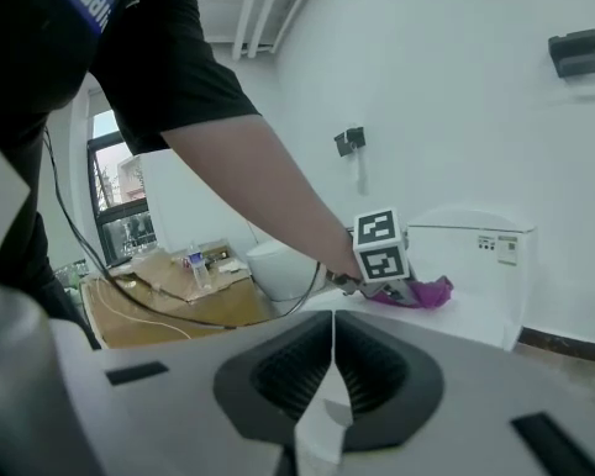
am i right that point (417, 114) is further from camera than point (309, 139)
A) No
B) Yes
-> A) No
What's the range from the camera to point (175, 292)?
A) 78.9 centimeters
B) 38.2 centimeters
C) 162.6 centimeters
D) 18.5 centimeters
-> A) 78.9 centimeters
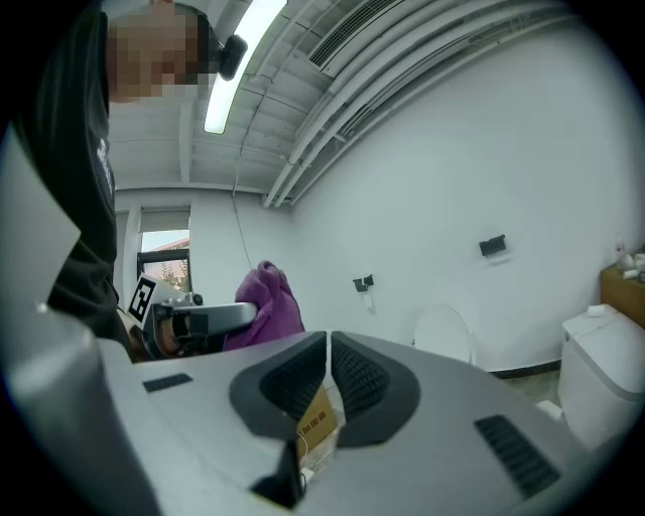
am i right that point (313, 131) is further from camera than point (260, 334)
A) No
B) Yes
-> B) Yes
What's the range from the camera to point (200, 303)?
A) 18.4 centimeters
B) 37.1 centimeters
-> A) 18.4 centimeters
